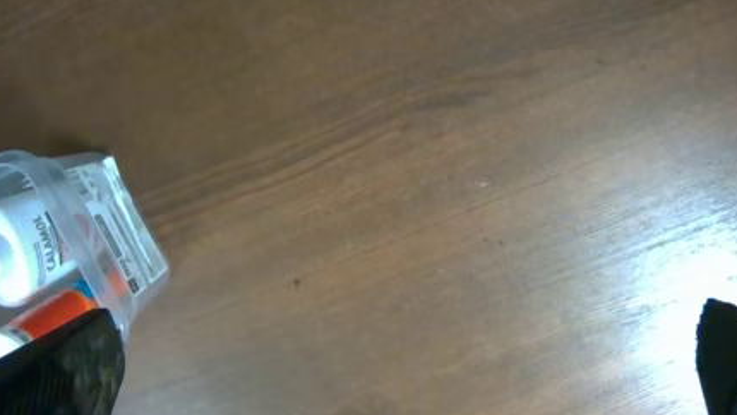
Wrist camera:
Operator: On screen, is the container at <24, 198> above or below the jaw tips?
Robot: In the picture, the container at <24, 198> is above the jaw tips.
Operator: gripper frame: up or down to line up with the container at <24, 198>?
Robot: Move the gripper down.
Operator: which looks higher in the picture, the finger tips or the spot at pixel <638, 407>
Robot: The finger tips are higher in the picture.
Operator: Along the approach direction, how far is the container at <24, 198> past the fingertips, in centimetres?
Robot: Approximately 21.1cm.
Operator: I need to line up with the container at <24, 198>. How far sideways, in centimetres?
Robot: Something like 21.8cm to the left.
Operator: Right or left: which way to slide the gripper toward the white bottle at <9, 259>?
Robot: Going by the photo, left.
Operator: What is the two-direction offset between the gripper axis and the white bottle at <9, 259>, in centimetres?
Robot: Move 21.3cm to the left and 12.0cm down.
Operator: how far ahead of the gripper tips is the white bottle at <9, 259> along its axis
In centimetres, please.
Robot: Still 17.9cm.
